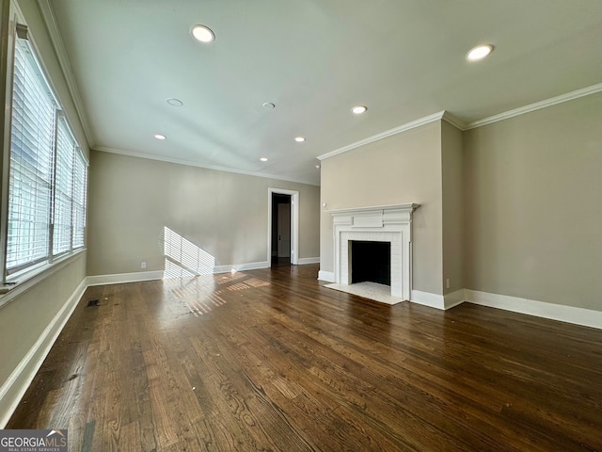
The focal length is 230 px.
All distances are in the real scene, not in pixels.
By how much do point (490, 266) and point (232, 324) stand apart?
3.63 metres

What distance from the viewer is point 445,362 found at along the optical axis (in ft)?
6.11

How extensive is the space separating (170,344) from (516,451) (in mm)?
2501

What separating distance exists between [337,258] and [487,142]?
303 cm

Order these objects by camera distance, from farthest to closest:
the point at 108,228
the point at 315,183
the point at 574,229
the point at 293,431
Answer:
1. the point at 315,183
2. the point at 108,228
3. the point at 574,229
4. the point at 293,431

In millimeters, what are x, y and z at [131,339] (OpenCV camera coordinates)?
(-1671, 1115, 2240)

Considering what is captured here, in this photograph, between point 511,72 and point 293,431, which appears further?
point 511,72

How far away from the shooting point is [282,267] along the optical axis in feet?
21.5

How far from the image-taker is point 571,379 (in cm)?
167

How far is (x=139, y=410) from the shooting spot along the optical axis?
53.2 inches

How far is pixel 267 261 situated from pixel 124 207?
141 inches

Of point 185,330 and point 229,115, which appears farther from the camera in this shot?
point 229,115

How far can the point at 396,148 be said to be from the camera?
3676mm

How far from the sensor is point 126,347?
81.9 inches

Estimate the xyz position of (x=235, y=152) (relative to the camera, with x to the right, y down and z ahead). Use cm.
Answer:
(-136, -153, 473)

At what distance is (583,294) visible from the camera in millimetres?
2637

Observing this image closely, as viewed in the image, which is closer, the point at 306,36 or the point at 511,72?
the point at 306,36

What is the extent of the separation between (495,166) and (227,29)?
3.77 meters

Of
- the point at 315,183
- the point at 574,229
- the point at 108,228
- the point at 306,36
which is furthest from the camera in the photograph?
the point at 315,183

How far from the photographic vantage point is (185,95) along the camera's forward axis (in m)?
2.76

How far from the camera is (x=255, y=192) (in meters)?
6.42

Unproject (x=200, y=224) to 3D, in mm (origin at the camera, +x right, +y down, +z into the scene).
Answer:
(-2449, -34, 5566)

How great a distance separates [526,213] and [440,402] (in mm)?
2958
